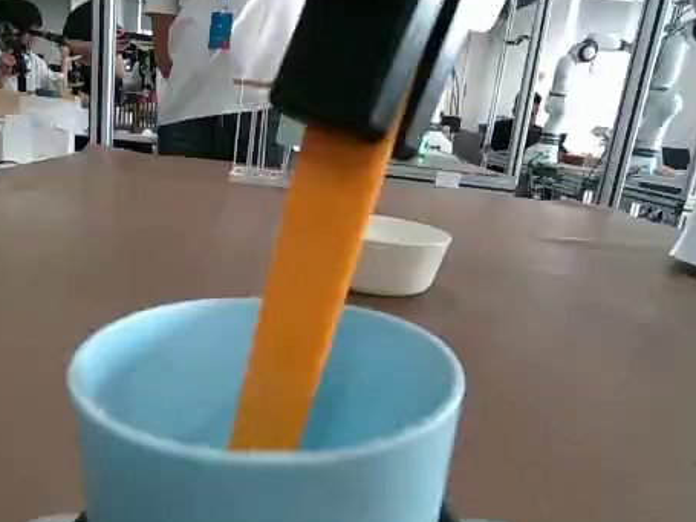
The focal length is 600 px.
> From the tips of the fingers, how far is it to the orange handle (centimetres)?
6.8 centimeters.
